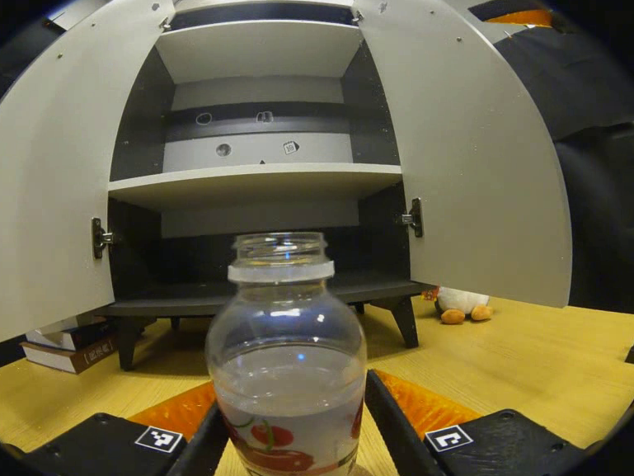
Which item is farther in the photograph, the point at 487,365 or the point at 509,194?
the point at 487,365

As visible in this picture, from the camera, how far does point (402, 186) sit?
402mm

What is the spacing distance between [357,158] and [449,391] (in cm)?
57.5

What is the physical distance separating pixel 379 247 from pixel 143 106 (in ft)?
1.91

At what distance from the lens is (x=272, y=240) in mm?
96

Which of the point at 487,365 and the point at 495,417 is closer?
the point at 495,417

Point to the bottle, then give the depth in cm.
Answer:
[287,387], 7.8 cm

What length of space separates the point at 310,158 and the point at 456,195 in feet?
1.41

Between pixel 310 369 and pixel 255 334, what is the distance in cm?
2.4

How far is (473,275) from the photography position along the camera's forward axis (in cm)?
25.6

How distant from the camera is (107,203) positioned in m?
0.29

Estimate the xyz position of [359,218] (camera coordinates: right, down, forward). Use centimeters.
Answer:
(9.9, -5.4, 62.6)

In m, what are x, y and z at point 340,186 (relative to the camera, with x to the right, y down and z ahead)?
(0.041, -0.102, 0.452)

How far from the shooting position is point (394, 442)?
77 millimetres

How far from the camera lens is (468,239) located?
264 mm

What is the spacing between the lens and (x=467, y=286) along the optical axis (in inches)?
10.44

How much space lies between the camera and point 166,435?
0.06 metres

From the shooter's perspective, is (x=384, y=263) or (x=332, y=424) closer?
(x=332, y=424)
